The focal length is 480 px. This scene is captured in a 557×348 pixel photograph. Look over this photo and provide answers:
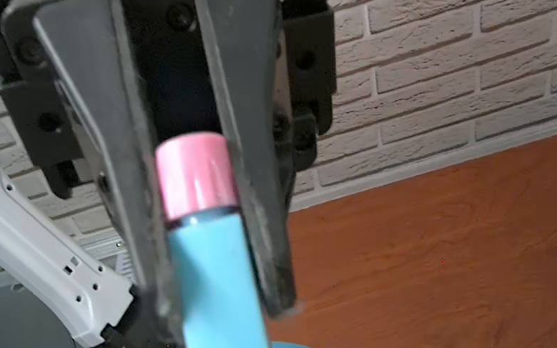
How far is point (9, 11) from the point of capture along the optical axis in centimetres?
11.3

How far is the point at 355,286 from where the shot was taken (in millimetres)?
619

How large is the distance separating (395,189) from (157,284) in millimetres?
689

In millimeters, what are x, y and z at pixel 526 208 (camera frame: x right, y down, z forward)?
(330, 44, 655)

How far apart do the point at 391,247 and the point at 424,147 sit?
234 millimetres

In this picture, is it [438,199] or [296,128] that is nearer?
[296,128]

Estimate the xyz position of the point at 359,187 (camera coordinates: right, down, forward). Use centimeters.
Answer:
(13.6, 2.3, 83.2)

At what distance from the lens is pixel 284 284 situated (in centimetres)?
8.0

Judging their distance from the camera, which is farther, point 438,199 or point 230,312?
point 438,199

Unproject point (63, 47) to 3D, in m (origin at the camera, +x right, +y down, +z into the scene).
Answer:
(-0.046, -0.025, 0.102)

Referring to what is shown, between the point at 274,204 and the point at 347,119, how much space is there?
0.696 metres

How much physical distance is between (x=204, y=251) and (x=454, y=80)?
2.458 ft

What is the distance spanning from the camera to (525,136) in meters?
0.817

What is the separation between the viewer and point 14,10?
0.113 m

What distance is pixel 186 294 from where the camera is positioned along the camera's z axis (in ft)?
0.265

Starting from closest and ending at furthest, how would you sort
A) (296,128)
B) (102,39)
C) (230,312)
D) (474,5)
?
(230,312) < (102,39) < (296,128) < (474,5)

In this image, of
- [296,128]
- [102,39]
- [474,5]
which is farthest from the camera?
[474,5]

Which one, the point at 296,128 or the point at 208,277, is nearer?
the point at 208,277

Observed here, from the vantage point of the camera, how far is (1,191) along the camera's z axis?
0.417 meters

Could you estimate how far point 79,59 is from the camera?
101 millimetres

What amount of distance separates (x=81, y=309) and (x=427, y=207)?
479mm

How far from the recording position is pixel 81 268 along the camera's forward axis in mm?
450

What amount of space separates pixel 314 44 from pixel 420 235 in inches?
21.66
